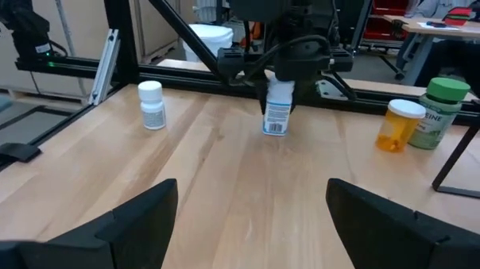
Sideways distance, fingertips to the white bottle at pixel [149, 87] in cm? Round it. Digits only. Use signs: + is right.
-12
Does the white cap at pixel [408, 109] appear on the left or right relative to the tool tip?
right
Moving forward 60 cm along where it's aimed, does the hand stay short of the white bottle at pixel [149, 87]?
no
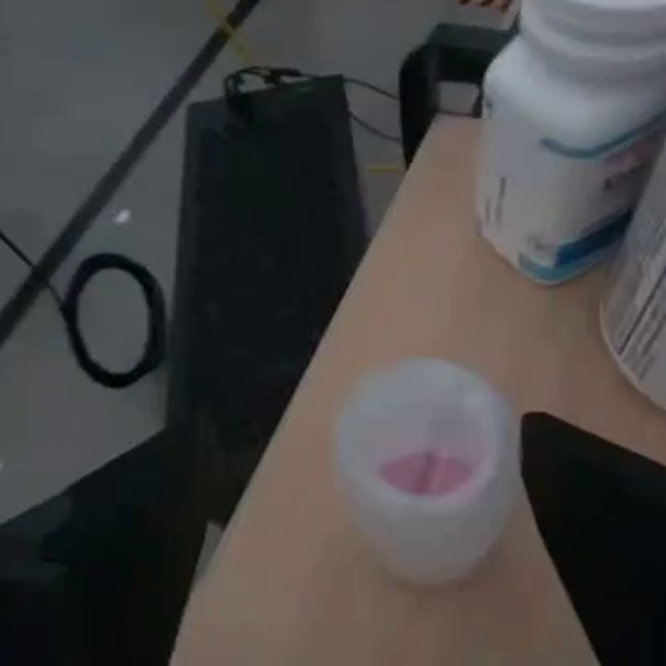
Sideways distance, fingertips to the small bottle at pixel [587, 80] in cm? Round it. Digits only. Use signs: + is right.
5
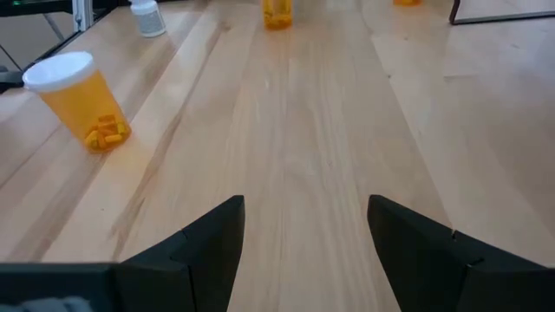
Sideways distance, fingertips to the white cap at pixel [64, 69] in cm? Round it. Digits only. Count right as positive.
-16
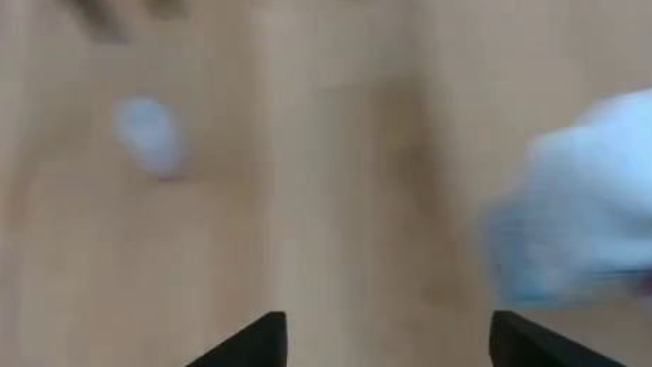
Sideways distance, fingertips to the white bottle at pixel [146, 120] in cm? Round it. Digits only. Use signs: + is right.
-15
